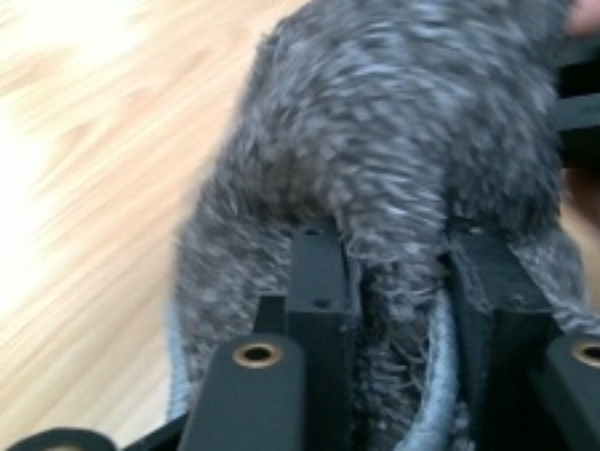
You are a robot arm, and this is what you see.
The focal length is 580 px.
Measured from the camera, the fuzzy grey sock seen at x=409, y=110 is 10.0 cm away.
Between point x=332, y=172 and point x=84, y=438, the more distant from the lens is point x=332, y=172.
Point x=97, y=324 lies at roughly 21.2 cm from the camera.
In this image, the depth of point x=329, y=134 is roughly 10.2 cm.
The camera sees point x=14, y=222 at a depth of 24.6 cm.
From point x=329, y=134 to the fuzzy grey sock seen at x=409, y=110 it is 1.4 cm.
